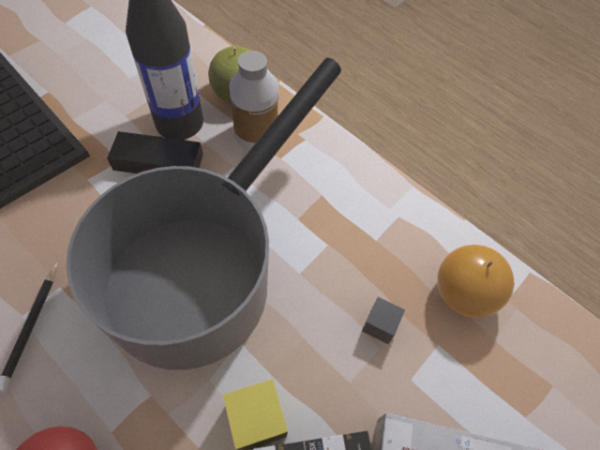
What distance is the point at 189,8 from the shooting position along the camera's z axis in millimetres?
1906

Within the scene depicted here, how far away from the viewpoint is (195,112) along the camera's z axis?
1.868 feet

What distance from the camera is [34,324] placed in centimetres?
46.4

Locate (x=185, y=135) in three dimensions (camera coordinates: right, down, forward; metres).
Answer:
(-0.139, -0.109, 0.585)

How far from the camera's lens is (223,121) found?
0.607 meters

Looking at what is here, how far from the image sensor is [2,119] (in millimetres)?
570

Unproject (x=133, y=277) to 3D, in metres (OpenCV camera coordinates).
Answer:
(-0.170, 0.054, 0.494)

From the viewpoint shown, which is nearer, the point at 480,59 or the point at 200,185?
the point at 200,185

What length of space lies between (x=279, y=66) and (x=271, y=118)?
1.309 m

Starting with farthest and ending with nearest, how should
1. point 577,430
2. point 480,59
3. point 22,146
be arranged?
point 480,59 → point 22,146 → point 577,430

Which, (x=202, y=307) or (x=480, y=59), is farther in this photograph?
(x=480, y=59)

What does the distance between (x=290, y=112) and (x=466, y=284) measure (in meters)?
0.235

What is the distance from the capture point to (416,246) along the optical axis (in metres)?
0.533

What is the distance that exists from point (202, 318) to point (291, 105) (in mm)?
227

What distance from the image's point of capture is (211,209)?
50.8cm

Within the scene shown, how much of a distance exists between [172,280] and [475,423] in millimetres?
322

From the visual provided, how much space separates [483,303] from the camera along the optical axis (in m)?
0.448

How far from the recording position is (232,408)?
399mm

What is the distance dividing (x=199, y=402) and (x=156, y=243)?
172mm

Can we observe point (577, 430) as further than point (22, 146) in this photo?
No

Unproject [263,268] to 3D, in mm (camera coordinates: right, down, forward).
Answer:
(-30, 37, 407)

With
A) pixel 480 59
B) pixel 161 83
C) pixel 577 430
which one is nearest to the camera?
pixel 577 430

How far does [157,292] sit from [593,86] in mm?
1898
